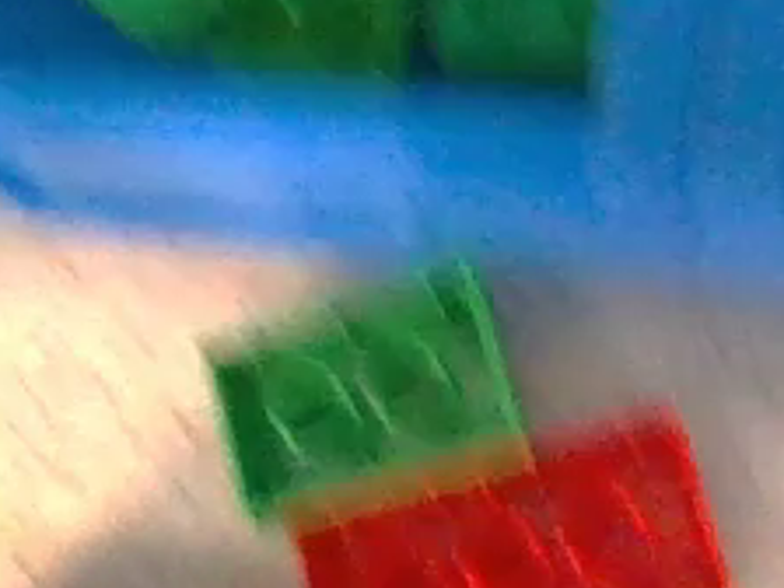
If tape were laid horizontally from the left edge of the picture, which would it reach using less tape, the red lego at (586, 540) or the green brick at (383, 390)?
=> the green brick
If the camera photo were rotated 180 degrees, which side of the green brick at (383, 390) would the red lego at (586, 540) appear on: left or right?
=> left
